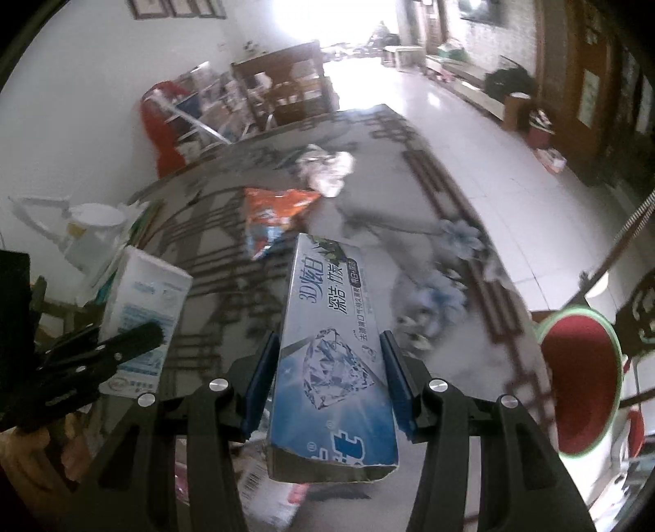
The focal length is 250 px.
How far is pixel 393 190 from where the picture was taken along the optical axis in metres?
0.354

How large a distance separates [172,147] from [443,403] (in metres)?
1.212

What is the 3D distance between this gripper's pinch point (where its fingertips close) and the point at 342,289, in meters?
0.030

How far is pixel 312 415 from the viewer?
0.074 metres

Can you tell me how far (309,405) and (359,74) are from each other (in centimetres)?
451.4

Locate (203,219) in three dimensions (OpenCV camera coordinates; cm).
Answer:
(-23.9, -10.7, 43.5)

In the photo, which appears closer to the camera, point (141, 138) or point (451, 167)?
point (141, 138)

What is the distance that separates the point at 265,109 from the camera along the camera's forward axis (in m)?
1.001

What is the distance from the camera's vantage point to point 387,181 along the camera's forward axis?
1.204 ft

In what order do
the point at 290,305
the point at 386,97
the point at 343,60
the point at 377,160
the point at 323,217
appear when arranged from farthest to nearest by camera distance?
the point at 343,60 → the point at 386,97 → the point at 377,160 → the point at 323,217 → the point at 290,305

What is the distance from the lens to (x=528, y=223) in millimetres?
1089

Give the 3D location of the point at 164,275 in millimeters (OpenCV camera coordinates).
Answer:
(-110, 0, 145)

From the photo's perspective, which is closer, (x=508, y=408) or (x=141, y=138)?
(x=508, y=408)

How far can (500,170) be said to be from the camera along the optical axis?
1.350 metres

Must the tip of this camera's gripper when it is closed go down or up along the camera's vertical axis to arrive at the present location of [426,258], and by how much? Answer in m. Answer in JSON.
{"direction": "up", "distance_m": 0.057}

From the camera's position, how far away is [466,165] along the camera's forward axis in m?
1.442

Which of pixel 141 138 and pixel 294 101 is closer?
pixel 141 138

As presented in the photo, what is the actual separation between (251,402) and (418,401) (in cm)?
5.5

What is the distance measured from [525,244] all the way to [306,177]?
1280 mm

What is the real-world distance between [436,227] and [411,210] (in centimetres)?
4.5

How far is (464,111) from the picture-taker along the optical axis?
6.192ft

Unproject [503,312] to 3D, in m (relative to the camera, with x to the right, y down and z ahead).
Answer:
(0.191, 0.040, 0.223)

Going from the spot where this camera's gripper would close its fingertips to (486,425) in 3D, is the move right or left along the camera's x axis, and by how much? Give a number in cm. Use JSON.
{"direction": "right", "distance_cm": 5.1}

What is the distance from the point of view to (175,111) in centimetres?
75.6

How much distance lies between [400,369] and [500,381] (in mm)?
185

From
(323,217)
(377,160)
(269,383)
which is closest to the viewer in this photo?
(269,383)

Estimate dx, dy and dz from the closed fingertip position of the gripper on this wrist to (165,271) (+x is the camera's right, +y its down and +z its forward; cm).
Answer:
(-11.1, -3.9, 1.6)
